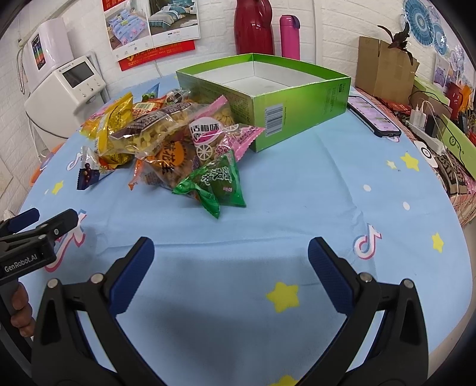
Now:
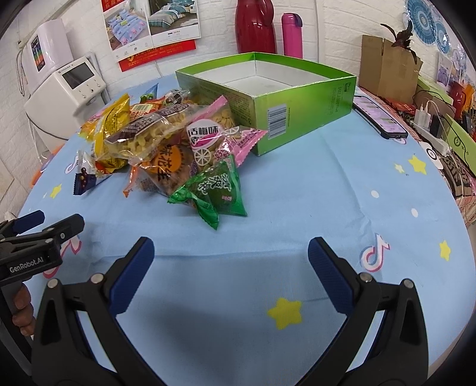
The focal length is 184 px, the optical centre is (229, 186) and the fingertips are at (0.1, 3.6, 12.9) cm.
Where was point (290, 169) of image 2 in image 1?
[286, 164]
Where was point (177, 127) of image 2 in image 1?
[180, 124]
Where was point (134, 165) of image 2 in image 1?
[140, 158]
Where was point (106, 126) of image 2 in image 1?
[109, 123]
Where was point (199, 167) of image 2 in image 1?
[201, 161]
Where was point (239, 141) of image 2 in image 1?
[238, 138]
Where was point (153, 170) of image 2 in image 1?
[158, 164]
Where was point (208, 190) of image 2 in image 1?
[210, 181]
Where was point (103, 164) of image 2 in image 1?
[107, 160]
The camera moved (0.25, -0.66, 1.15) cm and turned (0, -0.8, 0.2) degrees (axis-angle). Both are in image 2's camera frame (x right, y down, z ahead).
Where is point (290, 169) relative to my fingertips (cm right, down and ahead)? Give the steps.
In image 1: (286, 164)
Lens distortion: small
Corrected for the turn = (286, 164) rotated by (0, 0.8, -0.2) degrees = (289, 164)
Parallax in y = 164 - 169 = -5 px, too small to triangulate
Depth ~ 17.9 cm
Right of the camera ~ 6.2 cm
Down from the camera ~ -1.8 cm
Offset = (right, down, depth) - fingertips = (6.2, -1.8, 17.9) - (0.1, 3.6, 12.9) = (6.1, -5.4, 5.0) cm
Between the fingers? no
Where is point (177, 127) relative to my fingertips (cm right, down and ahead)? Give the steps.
In image 1: (180, 124)
Lens distortion: small
Corrected for the turn = (180, 124) rotated by (0, 0.8, -0.2) degrees = (183, 124)
Parallax in x = 183 - 177 = 6 px, too small to triangulate
Depth ~ 16.4 cm
Right of the camera ~ -5.0 cm
Down from the camera ~ -5.6 cm
Offset = (right, down, depth) - fingertips = (-5.0, -5.6, 16.4) - (0.1, 3.6, 12.9) = (-5.1, -9.2, 3.5) cm
Between the fingers? no
